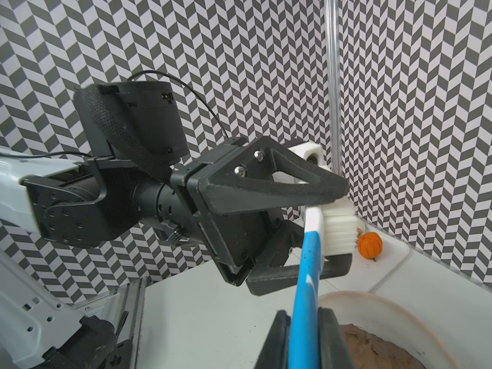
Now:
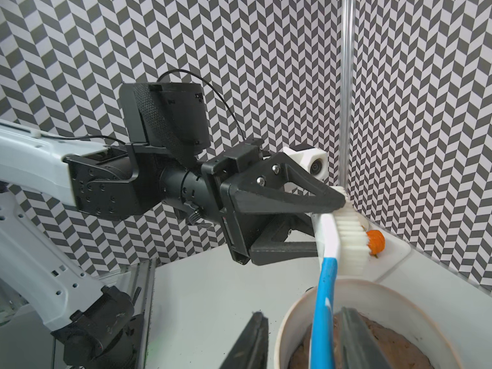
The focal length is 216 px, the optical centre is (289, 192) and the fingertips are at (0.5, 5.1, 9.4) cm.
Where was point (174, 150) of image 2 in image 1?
[141, 161]
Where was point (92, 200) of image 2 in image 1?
[57, 227]
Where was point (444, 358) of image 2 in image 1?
out of view
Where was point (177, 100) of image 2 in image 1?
[139, 102]
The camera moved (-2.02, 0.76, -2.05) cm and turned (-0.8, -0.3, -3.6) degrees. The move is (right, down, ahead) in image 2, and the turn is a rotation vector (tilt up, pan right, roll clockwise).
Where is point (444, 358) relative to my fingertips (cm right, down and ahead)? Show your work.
In image 1: out of view, so can't triangulate
Estimated depth ≈ 23.3 cm
Right of the camera ≈ 16.7 cm
Down from the camera ≈ 16.8 cm
From the fingertips = (right, down, depth) − fingertips = (16.7, 16.8, 23.3) − (0.5, 5.1, 9.4) = (16.2, 11.7, 13.9) cm
Would the fingertips close on that exact spot? no
